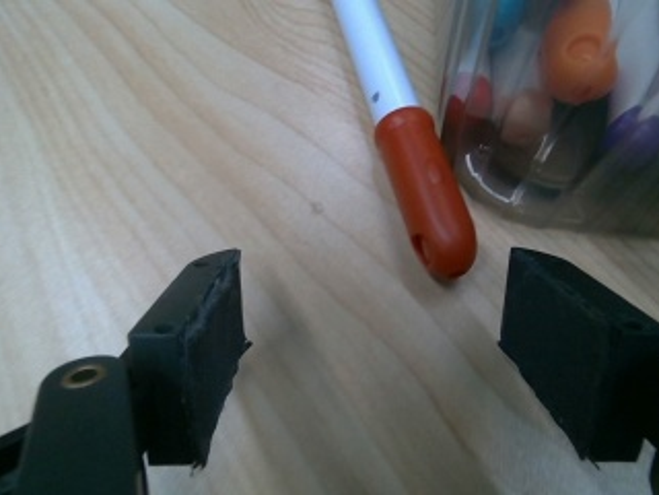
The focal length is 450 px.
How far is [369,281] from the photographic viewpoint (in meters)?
0.117

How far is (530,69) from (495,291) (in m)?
0.059

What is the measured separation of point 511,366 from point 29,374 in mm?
116

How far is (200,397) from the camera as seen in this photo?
2.72 inches

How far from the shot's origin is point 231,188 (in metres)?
0.130

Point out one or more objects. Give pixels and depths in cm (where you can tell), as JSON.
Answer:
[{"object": "red-capped marker", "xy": [404, 145], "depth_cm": 11.8}, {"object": "clear bin", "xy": [620, 114]}]

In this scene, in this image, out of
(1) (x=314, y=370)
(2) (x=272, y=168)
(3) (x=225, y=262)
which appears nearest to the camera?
(3) (x=225, y=262)

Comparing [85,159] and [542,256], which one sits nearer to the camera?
[542,256]

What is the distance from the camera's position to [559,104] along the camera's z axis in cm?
11.2

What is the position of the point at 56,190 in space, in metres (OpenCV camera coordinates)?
(-0.080, -0.017, 0.131)

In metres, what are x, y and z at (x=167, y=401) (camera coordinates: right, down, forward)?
(-0.023, 0.022, 0.065)

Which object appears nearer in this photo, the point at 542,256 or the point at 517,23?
the point at 542,256

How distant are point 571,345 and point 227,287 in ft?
0.193

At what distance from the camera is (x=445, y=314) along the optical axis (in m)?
0.113

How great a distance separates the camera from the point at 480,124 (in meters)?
0.123

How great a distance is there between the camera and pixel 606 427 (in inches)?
2.62

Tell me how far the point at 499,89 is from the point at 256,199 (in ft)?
0.241

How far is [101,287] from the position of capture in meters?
0.117
